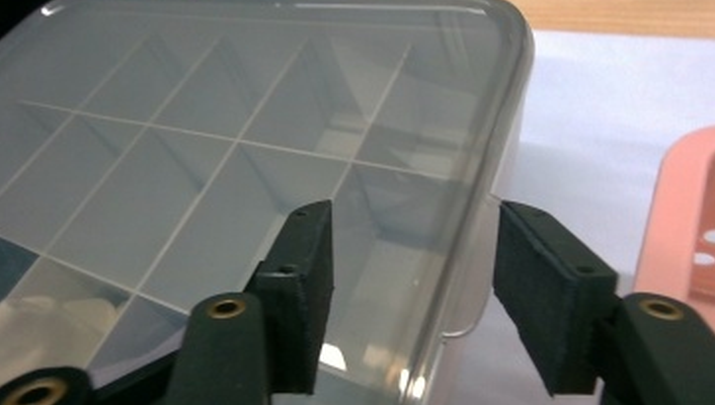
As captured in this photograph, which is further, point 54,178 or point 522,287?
point 54,178

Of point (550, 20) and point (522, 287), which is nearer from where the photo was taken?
point (522, 287)

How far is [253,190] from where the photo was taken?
0.22m

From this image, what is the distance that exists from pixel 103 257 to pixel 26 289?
3.5cm

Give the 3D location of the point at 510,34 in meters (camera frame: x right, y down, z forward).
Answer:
(0.062, -0.068, 0.171)

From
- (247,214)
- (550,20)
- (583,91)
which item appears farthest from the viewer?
(550,20)

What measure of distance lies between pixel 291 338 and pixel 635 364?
0.05 meters

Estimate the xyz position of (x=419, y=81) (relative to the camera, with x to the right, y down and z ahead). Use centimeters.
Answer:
(2.9, -5.6, 20.0)

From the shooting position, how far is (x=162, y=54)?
26.8cm

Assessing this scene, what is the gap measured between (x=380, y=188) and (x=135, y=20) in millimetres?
216

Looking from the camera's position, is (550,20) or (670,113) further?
(550,20)

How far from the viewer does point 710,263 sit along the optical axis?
0.15 metres

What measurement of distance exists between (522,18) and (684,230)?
10.4 centimetres

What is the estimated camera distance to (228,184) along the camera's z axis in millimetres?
204

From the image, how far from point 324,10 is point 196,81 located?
0.09 meters

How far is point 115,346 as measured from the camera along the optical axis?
16.7cm

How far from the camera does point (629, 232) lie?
188 millimetres

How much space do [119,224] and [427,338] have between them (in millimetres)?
162

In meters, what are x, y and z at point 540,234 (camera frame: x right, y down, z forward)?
(0.037, 0.006, 0.084)

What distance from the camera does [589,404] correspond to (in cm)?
15.5

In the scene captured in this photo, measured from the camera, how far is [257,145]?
0.664 feet

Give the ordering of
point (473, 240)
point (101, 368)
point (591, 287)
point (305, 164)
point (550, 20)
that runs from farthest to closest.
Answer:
point (550, 20), point (305, 164), point (101, 368), point (473, 240), point (591, 287)

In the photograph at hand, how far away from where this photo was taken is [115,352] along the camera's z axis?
0.17 metres
